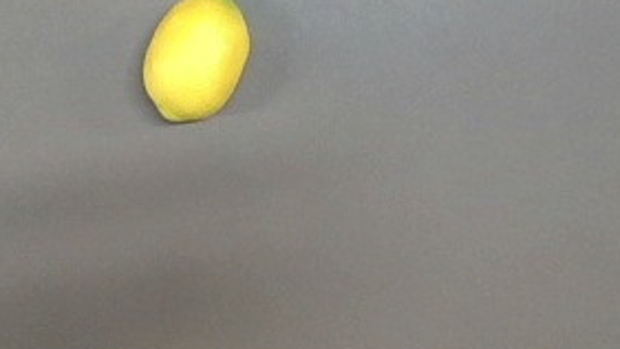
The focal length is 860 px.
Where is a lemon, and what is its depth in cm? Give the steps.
Pixel: (197, 51)
Edges: (146, 54), (248, 54)
Size in pixels = 248 − 146 = 102 px
Actual size ≈ 6.4 cm
Distance = focal length × actual size ÷ size in pixels = 860 × 6.4 ÷ 102 = 54.0 cm
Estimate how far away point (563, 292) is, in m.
0.587
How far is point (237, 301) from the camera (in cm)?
59.4
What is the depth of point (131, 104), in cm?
59.0
